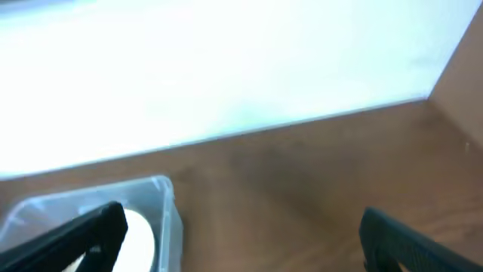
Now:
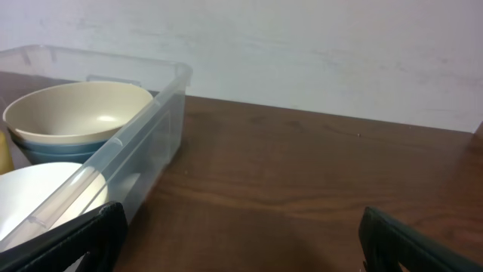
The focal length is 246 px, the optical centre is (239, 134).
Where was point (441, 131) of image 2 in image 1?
[397, 108]
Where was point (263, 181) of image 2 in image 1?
[260, 245]
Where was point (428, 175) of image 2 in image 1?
[387, 179]
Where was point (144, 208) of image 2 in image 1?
out of view
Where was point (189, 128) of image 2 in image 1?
[182, 201]
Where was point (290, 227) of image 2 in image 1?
out of view
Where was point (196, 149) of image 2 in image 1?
[198, 227]
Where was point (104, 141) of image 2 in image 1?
out of view
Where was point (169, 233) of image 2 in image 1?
out of view
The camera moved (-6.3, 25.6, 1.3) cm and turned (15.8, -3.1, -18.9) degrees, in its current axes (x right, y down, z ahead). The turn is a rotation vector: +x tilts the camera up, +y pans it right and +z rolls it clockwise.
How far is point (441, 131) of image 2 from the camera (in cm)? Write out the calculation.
Same point in image 1: (397, 108)
Lens distortion: small
Corrected for the turn = (397, 108) rotated by (-15.8, 3.1, 18.9) degrees = (411, 235)
Parallax in y = 235 − 131 = 104 px
Pixels from centre = 235 − 134 = 101 px
Depth = (focal length × move down − pixels from centre × move ahead) / parallax = (246 × 25.6 − 101 × 1.3) / 104 = (6297.6 − 131.3) / 104 = 6166.3 / 104 = 59.3 cm
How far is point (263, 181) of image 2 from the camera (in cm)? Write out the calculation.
Same point in image 1: (260, 245)
Lens distortion: small
Corrected for the turn = (260, 245) rotated by (-15.8, 3.1, 18.9) degrees = (222, 344)
Parallax in y = 344 − 181 = 163 px
Pixels from centre = 344 − 134 = 210 px
Depth = (focal length × move down − pixels from centre × move ahead) / parallax = (246 × 25.6 − 210 × 1.3) / 163 = (6297.6 − 273) / 163 = 6024.6 / 163 = 37.0 cm
